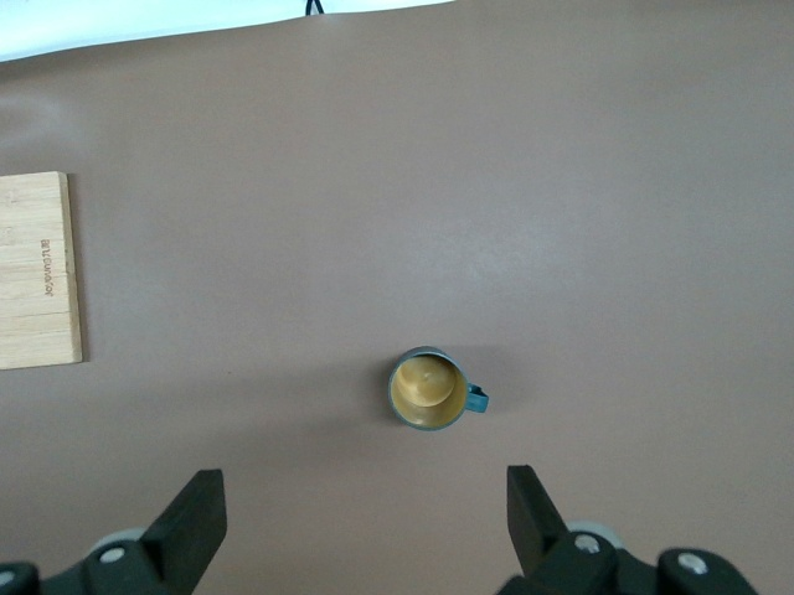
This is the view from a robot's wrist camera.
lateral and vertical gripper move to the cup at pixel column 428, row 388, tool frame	0.049 meters to the right / 0.095 meters down
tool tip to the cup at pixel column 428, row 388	0.420 meters
